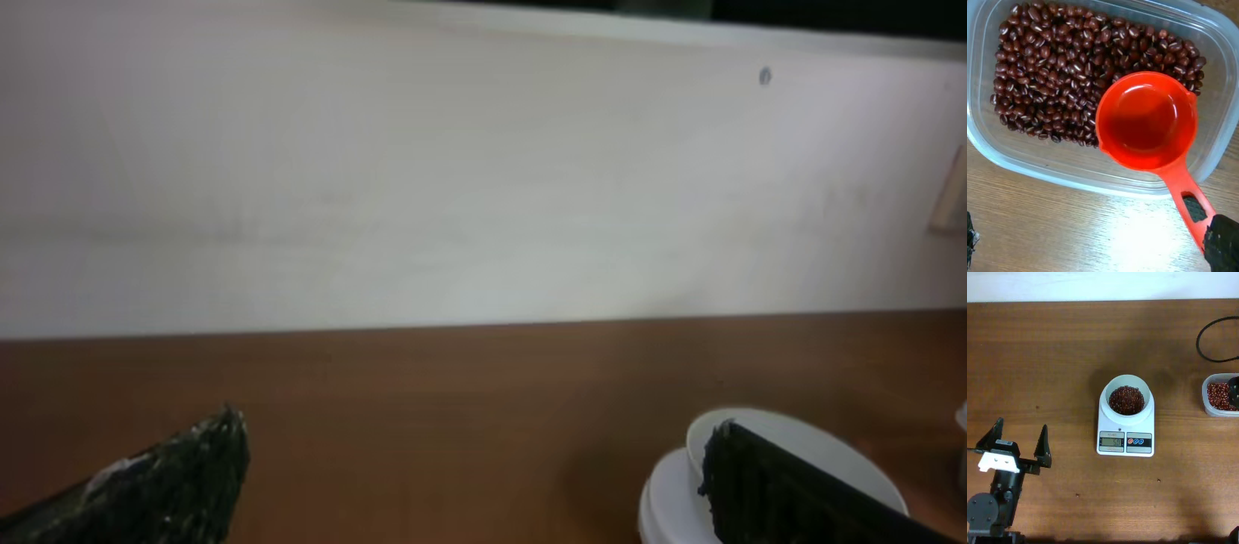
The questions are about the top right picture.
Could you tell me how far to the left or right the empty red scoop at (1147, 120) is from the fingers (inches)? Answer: Right: 1.4 inches.
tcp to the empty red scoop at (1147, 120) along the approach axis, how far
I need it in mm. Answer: 75 millimeters.
